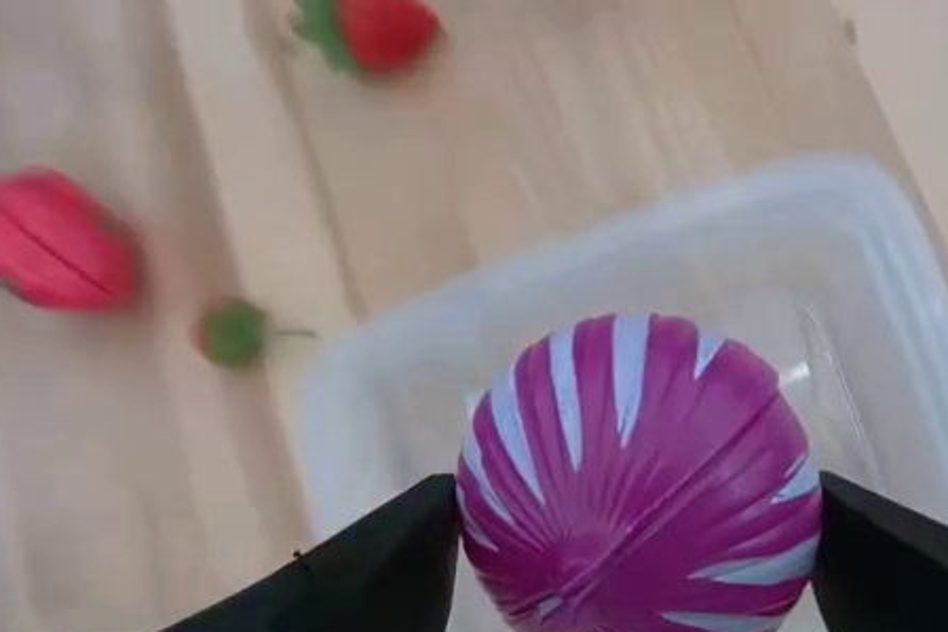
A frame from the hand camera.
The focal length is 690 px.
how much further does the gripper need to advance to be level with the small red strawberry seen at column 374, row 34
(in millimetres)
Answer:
174mm
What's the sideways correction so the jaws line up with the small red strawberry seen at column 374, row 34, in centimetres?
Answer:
7.7cm to the left
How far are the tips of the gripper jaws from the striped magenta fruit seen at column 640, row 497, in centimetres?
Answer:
2.3cm
